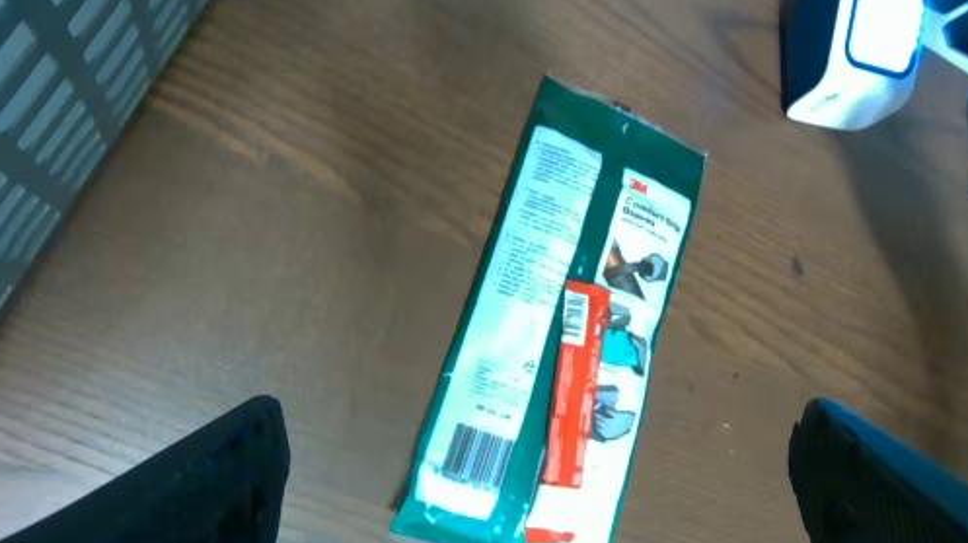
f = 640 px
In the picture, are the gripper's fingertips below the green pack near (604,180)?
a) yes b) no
a
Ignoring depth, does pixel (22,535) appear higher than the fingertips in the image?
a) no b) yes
a
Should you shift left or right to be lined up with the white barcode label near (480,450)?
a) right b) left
b
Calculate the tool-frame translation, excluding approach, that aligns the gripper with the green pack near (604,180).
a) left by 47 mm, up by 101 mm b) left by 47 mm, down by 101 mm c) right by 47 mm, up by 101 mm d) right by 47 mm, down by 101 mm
d
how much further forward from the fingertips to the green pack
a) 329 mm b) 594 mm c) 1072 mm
a
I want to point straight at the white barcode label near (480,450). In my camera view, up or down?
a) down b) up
a
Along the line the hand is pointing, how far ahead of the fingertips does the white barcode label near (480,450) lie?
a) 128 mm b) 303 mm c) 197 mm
c
